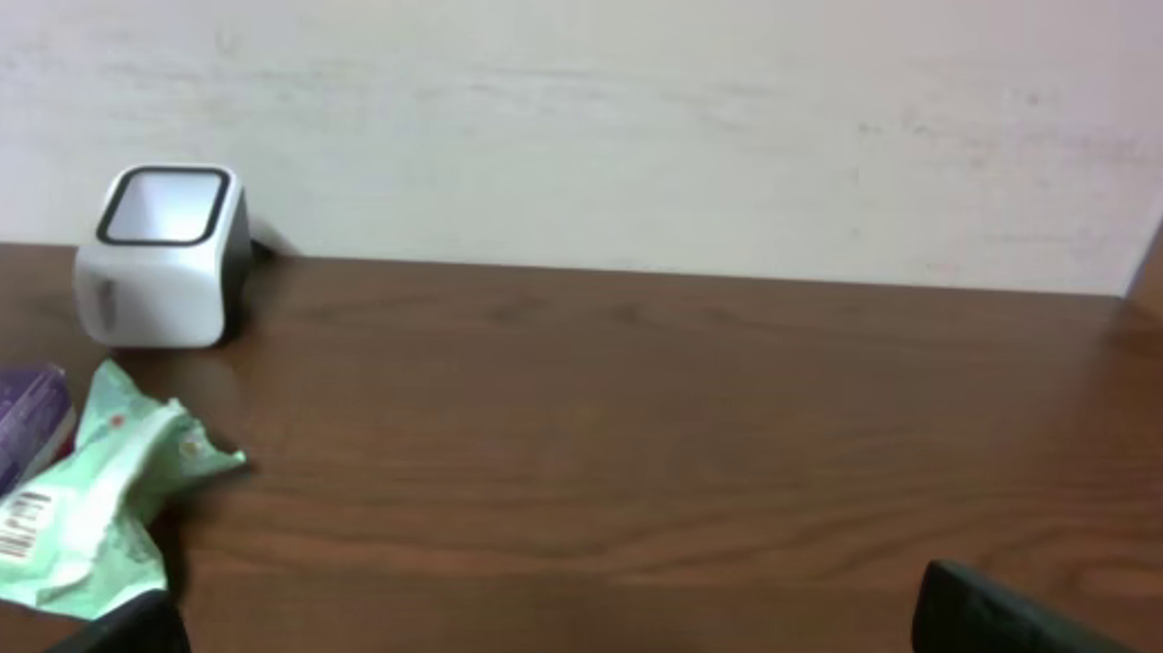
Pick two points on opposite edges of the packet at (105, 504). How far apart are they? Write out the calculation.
Actual size ≈ 10.1 cm
Edge pixels: (13, 600), (190, 417)
Size in the image = √((190 - 13)² + (600 - 417)²) = 255 px
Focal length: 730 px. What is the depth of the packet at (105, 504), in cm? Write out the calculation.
Distance from the camera = focal length × actual size / size in the image = 730 × 10.1 / 255 = 28.9 cm
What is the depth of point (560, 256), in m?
0.61
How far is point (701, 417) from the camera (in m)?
0.44
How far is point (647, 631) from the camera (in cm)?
29.9
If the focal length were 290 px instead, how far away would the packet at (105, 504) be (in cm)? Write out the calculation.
Distance from the camera = focal length × actual size / size in the image = 290 × 10.1 / 255 = 11.5 cm
